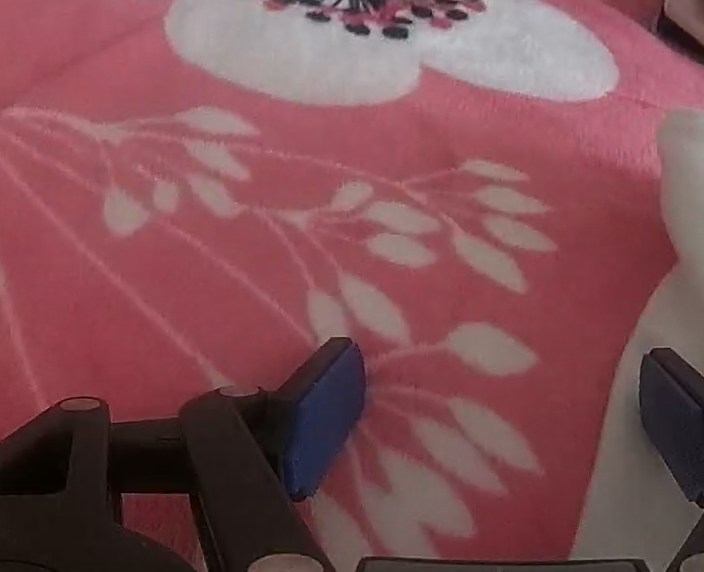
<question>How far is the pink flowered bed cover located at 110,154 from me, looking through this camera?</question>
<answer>190 millimeters</answer>
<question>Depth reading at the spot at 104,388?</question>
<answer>141 millimeters</answer>
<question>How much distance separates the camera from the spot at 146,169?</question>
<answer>190 millimeters</answer>
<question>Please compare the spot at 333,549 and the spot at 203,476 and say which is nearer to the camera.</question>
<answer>The spot at 203,476</answer>
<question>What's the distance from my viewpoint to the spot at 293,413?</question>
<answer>108 millimeters</answer>
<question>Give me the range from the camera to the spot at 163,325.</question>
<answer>156 millimeters</answer>
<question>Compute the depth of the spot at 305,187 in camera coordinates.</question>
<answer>196 millimeters</answer>
